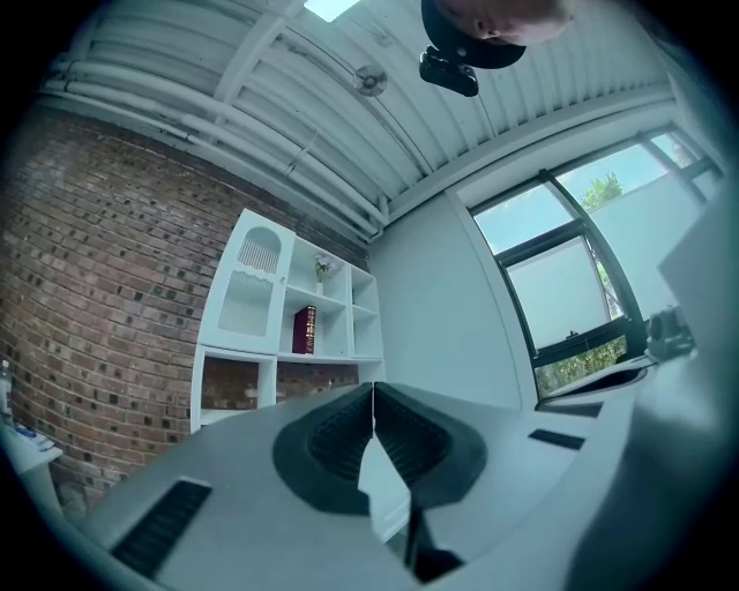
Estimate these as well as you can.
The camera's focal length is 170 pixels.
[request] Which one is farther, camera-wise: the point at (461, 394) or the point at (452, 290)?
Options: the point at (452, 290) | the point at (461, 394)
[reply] the point at (452, 290)
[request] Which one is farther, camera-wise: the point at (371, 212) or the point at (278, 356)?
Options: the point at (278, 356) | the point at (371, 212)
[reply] the point at (371, 212)
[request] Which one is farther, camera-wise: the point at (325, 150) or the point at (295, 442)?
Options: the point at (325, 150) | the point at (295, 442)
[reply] the point at (325, 150)
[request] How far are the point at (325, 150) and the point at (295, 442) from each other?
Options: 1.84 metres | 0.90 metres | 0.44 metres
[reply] 1.84 metres
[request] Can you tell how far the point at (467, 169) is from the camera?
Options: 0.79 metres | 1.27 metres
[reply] 1.27 metres
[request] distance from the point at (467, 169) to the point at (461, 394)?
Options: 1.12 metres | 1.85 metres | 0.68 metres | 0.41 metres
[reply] 1.85 metres
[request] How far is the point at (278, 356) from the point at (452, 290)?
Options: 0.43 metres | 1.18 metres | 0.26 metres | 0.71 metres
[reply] 1.18 metres
